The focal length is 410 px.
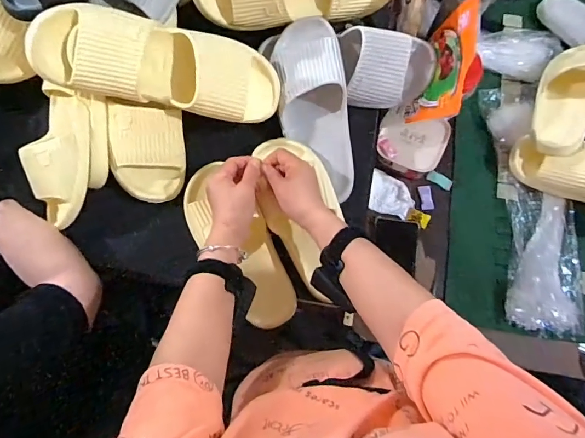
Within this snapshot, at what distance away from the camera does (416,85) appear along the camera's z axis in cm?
66.8

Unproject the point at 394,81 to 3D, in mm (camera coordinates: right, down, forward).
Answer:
(156, -209, 624)

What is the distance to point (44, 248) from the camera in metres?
0.546

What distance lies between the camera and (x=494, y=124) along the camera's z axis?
2.479 ft

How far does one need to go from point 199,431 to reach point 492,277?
576mm

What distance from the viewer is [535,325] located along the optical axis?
2.173ft

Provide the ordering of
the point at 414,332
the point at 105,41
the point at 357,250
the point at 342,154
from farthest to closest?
the point at 342,154
the point at 105,41
the point at 357,250
the point at 414,332

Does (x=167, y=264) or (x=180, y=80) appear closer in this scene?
(x=180, y=80)

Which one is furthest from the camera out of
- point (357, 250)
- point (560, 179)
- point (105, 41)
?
point (560, 179)

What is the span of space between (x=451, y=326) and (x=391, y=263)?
3.82 inches

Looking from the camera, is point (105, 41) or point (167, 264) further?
point (167, 264)

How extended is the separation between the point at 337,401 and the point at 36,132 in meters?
0.602

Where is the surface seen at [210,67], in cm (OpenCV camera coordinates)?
(-10.7, -19.9, 53.5)

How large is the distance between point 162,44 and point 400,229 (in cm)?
48.3

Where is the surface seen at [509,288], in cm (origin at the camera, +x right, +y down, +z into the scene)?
(36.7, 11.8, 69.2)

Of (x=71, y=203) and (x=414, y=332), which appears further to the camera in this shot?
(x=71, y=203)

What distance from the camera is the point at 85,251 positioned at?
0.606 meters

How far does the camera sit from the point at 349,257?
1.472 ft

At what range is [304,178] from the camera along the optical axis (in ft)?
1.698

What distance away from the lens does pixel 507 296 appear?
69.0 cm

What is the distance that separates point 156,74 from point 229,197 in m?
0.189

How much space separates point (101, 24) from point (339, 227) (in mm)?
384

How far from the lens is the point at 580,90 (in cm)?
70.1
